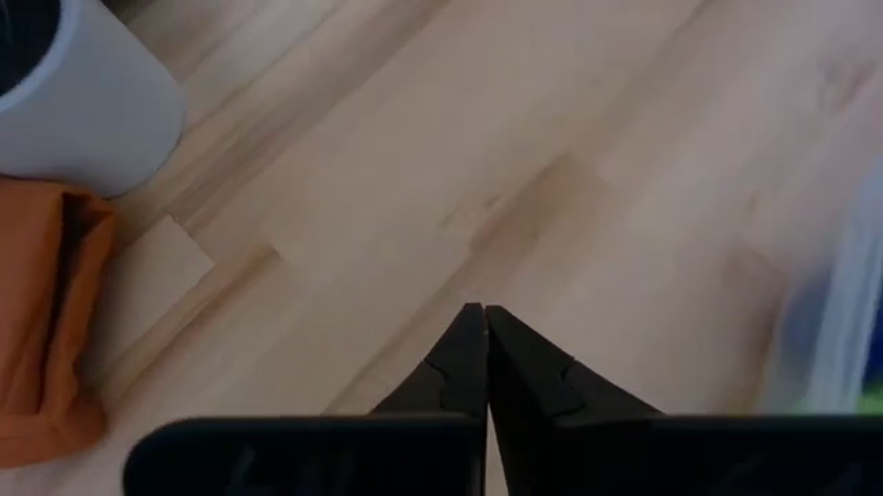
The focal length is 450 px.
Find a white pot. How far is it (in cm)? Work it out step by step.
Pixel: (93, 109)
Edge pixels: (30, 74), (164, 158)
Size in the image = sqrt((164 - 30)^2 + (158 - 74)^2) = 158 px
Real size ≈ 6.9 cm
Depth = focal length * real size / size in the image = 450 * 6.9 / 158 = 19.7 cm
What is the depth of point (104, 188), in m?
0.23
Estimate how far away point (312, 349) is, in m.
0.21
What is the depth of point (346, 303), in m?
0.22
